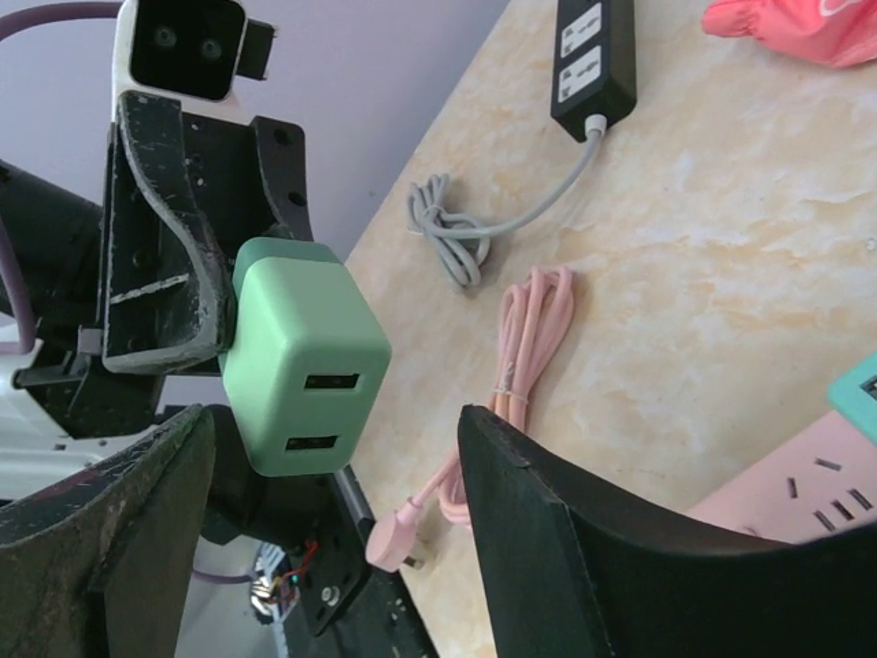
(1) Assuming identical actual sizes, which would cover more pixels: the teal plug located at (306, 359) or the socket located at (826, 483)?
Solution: the teal plug
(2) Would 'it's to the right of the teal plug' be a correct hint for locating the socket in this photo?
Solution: yes
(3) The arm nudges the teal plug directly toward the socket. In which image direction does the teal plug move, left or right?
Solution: right
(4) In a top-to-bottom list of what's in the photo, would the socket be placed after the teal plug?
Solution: yes
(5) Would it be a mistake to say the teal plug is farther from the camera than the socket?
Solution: yes
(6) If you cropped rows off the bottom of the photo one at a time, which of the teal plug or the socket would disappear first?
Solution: the socket
